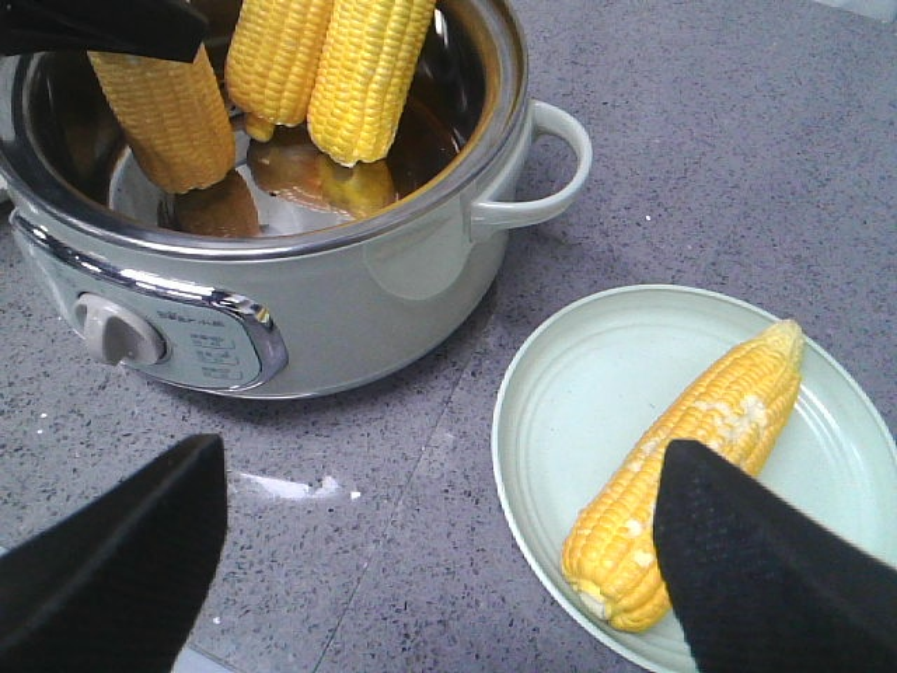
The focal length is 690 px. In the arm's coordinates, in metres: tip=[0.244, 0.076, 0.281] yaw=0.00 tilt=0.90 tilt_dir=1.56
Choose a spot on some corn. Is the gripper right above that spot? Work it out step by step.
Corn: at (166, 104)
Where the gripper would land: (429, 630)
Error right in the picture ≈ -0.127 m
Error up in the picture ≈ 0.209 m
Picture right, in the arm's axes = (cos(yaw), sin(yaw)) = (cos(0.00), sin(0.00)) = (1.000, 0.000)
Picture up, in the arm's axes = (-sin(yaw), cos(yaw)) = (0.000, 1.000)
Move = error right × picture right + error up × picture up = -0.127 × (1.000, 0.000) + 0.209 × (0.000, 1.000) = (-0.127, 0.209) m
Goal = tip + move = (0.244, 0.076) + (-0.127, 0.209) = (0.117, 0.285) m
Length of the move = √((-0.127)² + 0.209²) = 0.245 m
Lined up (within 0.02 m)? 0.245 ≥ 0.02, so no
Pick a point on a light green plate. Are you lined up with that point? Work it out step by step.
Light green plate: at (606, 363)
Where the gripper would land: (429, 630)
Error right in the picture ≈ 0.094 m
Error up in the picture ≈ 0.133 m
Picture right, in the arm's axes = (cos(yaw), sin(yaw)) = (cos(0.00), sin(0.00)) = (1.000, 0.000)
Picture up, in the arm's axes = (-sin(yaw), cos(yaw)) = (0.000, 1.000)
Move = error right × picture right + error up × picture up = 0.094 × (1.000, 0.000) + 0.133 × (0.000, 1.000) = (0.094, 0.133) m
Goal = tip + move = (0.244, 0.076) + (0.094, 0.133) = (0.338, 0.209) m
Length of the move = √(0.094² + 0.133²) = 0.163 m
Lined up (within 0.02 m)? 0.163 ≥ 0.02, so no
